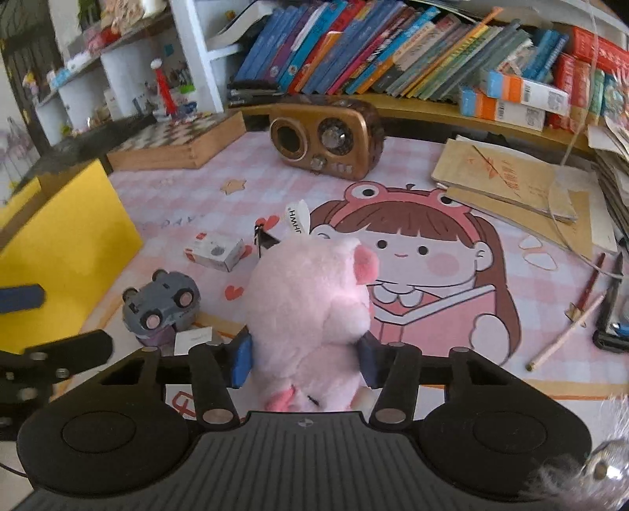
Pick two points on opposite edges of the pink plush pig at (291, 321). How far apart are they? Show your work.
Physical size: about 5.4 cm
Opposite edges: (245, 319), (369, 327)
Size in pixels = sqrt((369 - 245)^2 + (327 - 319)^2) = 124 px
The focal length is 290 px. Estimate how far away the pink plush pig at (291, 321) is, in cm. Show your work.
Distance from the camera = focal length * physical size / size in pixels = 290 * 5.4 / 124 = 12.6 cm
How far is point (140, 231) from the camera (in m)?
0.34
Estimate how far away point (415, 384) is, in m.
0.07
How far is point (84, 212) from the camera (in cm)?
22.8
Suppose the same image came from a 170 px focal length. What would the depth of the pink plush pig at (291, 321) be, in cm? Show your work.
Distance from the camera = focal length * physical size / size in pixels = 170 * 5.4 / 124 = 7.4 cm
